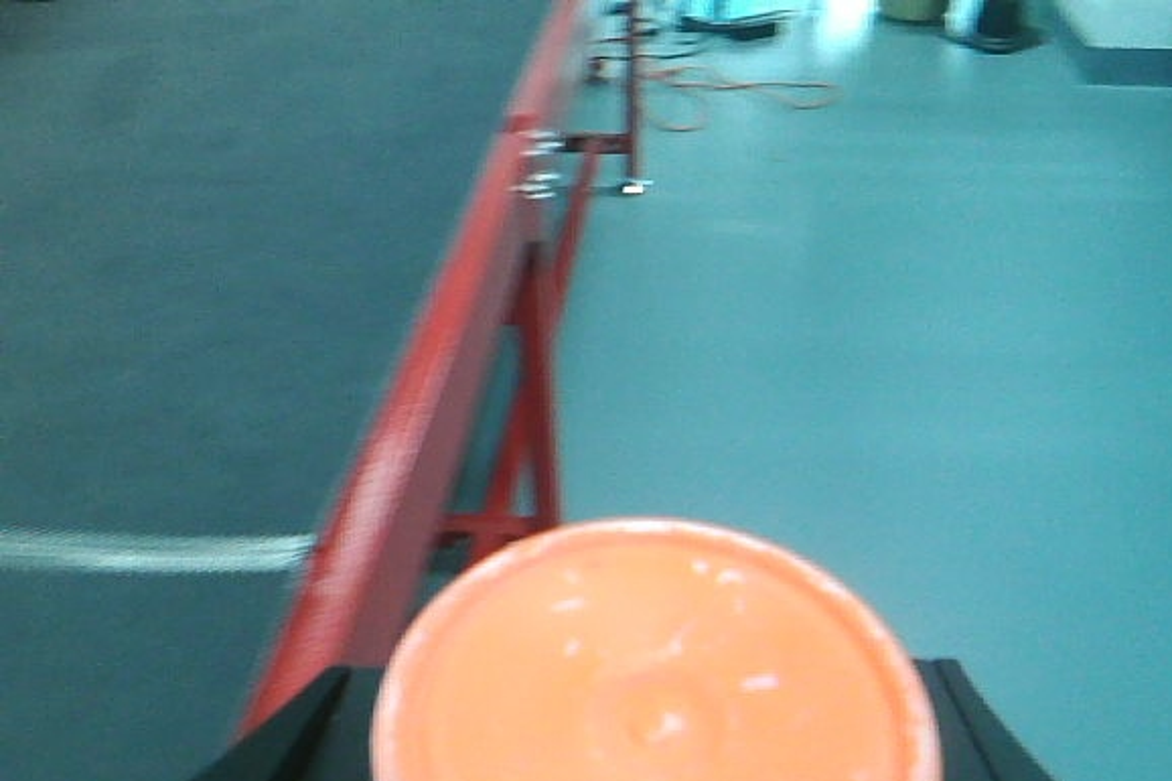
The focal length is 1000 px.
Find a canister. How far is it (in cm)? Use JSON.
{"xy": [653, 741], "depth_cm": 8.8}
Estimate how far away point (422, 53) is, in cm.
123.0
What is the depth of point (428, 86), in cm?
114.5
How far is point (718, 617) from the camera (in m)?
0.098
